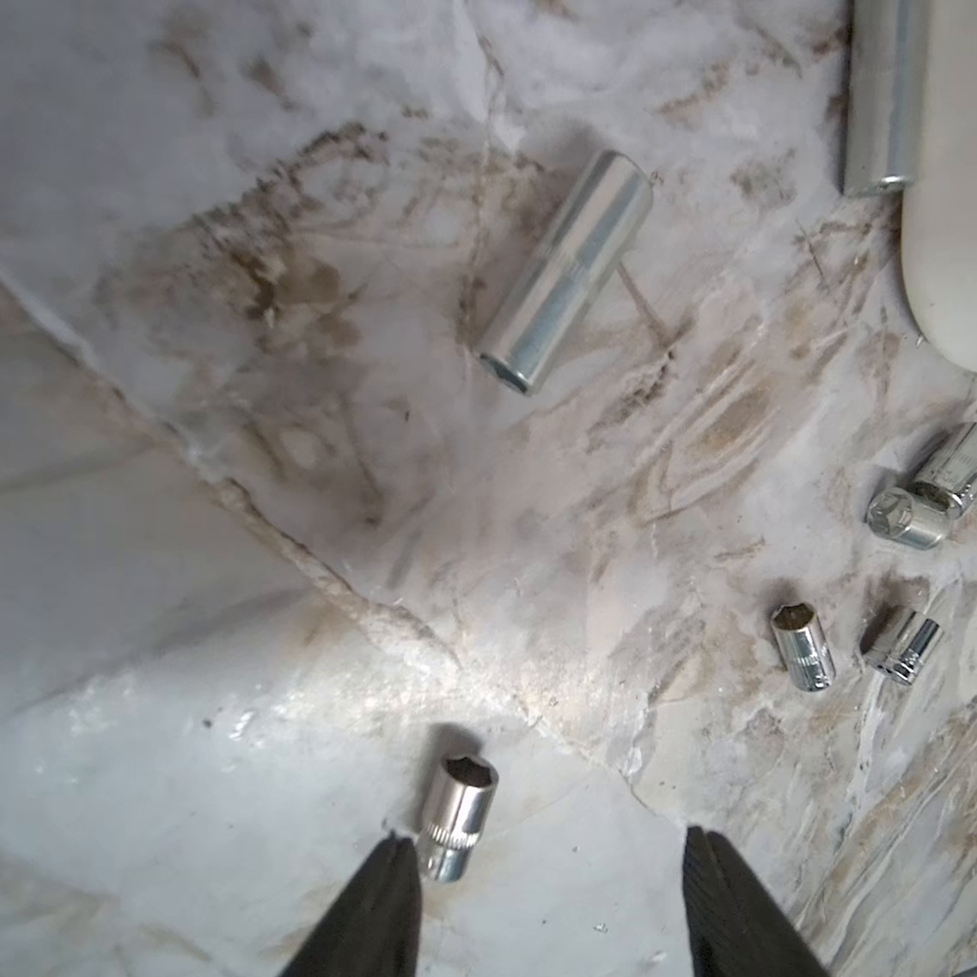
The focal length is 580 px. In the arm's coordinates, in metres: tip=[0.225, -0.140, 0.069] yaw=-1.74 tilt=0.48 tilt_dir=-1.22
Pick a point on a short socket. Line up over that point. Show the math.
Short socket: at (464, 778)
Spot straight below the gripper: (461, 695)
Gap right in the image ≈ -0.003 m
Gap up in the image ≈ -0.015 m
Image right, in the arm's axes = (cos(yaw), sin(yaw)) = (cos(-1.74), sin(-1.74)) = (-0.168, -0.986)
Image up, in the arm's axes = (-sin(yaw), cos(yaw)) = (0.986, -0.168)
Move = gap right · image right + gap up · image up = -0.003 · (-0.168, -0.986) + (-0.015) · (0.986, -0.168) = (-0.014, 0.005) m
Target = tip + move = (0.225, -0.140) + (-0.014, 0.005) = (0.211, -0.135) m
Length of the move = √((-0.014)² + 0.005²) = 0.015 m
Already lined up (within 0.02 m)? 0.015 < 0.02, so yes
